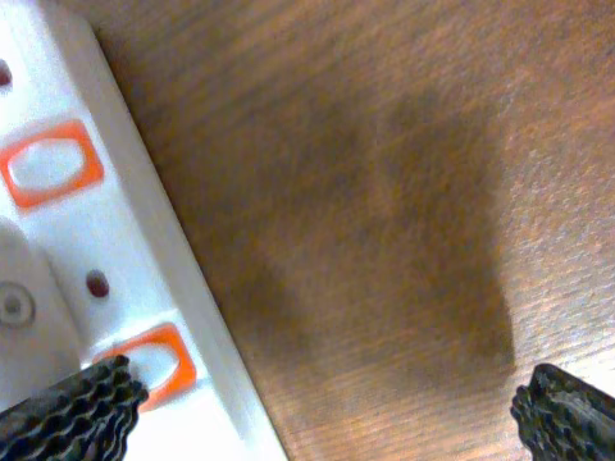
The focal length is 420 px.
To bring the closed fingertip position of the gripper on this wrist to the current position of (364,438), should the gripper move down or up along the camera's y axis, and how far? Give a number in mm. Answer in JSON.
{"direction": "down", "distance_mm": 25}

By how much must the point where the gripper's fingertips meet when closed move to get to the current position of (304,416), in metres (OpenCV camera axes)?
(-0.006, 0.020, 0.027)

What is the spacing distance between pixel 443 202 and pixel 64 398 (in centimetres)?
9.1

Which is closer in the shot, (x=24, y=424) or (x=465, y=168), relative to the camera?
(x=24, y=424)

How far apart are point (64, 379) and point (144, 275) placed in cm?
2.9

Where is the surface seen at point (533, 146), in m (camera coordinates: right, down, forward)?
(0.055, -0.020, 0.098)

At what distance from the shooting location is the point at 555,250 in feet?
0.324

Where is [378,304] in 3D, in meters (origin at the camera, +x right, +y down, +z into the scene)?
(0.019, 0.020, 0.112)

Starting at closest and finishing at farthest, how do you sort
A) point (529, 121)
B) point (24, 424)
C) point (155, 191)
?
point (24, 424) < point (529, 121) < point (155, 191)

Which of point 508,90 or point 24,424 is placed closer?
point 24,424

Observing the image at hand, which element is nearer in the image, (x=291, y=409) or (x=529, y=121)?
(x=529, y=121)

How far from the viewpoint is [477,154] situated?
0.332 feet

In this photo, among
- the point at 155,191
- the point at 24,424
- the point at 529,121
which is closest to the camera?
the point at 24,424

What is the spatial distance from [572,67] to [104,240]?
0.119 metres

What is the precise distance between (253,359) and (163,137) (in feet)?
0.229

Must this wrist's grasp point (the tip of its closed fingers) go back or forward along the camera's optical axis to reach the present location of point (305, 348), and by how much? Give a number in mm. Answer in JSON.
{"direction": "forward", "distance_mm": 24}

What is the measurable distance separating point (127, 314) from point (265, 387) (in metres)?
0.046

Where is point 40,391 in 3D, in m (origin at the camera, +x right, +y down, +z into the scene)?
(-0.047, 0.028, 0.076)

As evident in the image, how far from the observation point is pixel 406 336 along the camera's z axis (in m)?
0.111

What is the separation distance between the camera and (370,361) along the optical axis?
11.5 centimetres

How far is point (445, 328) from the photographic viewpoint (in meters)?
0.108

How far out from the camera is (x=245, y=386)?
11.7cm

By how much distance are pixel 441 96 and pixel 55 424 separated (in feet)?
0.346

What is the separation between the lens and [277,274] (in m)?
0.119

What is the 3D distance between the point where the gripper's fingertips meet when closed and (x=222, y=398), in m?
0.030

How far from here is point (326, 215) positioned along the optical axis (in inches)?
4.45

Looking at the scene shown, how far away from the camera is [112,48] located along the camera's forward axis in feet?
0.405
